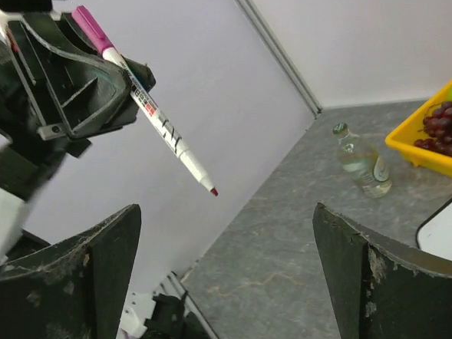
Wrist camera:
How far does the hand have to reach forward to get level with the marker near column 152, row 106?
73mm or so.
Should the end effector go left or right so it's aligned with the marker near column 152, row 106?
Should be left.
